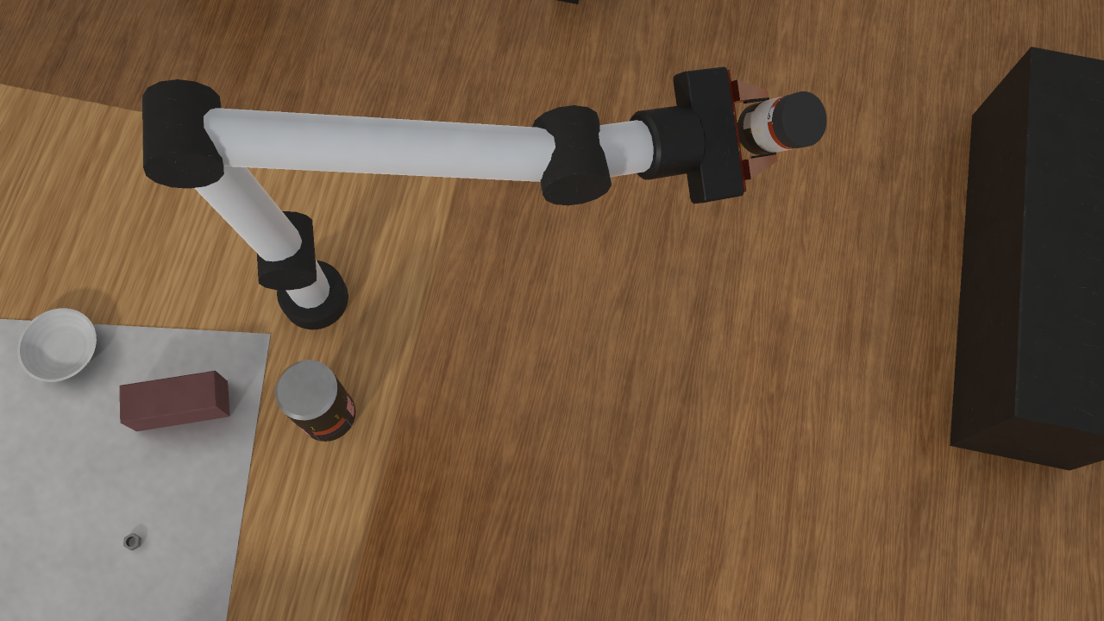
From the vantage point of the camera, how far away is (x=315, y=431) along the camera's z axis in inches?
41.00

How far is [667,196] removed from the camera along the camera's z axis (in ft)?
7.245

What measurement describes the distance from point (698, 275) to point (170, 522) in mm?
1363

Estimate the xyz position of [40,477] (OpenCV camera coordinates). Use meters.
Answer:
(-0.585, 0.191, 1.075)

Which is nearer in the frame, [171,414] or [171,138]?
[171,138]

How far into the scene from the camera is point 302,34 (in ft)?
7.634

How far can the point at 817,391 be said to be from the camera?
2.063m

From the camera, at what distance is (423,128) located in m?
0.787

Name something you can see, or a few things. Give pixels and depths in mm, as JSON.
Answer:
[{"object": "can", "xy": [315, 400], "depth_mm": 990}, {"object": "nut", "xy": [128, 538], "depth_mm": 1050}]

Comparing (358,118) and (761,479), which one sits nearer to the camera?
(358,118)

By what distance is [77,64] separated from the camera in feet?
7.490

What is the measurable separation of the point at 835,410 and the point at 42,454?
1.544 meters

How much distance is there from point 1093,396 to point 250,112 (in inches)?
64.83

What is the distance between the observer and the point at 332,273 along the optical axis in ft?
3.706

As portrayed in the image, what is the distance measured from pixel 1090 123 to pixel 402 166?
1737 millimetres

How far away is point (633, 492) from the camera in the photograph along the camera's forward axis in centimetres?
198.0

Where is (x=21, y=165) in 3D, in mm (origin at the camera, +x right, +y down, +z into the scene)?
(-678, -186, 1204)

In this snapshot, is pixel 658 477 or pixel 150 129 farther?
pixel 658 477
